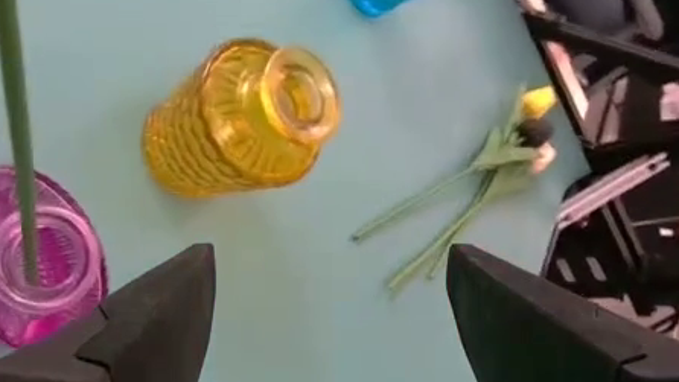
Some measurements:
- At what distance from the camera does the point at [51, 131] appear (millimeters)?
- about 230 millimeters
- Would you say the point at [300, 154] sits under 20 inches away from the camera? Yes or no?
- yes
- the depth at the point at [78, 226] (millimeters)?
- about 167 millimeters
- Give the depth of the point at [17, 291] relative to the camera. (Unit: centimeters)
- about 15.1 centimeters
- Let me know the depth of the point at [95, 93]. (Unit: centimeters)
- about 24.9 centimeters
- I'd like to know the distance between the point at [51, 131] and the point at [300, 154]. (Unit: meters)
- about 0.126 meters
